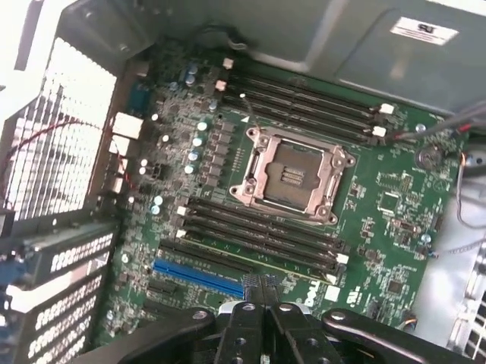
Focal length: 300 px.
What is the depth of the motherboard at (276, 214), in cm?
28.4
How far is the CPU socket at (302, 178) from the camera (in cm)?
27.7
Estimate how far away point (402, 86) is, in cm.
24.6
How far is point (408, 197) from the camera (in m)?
0.276
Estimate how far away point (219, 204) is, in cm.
28.0
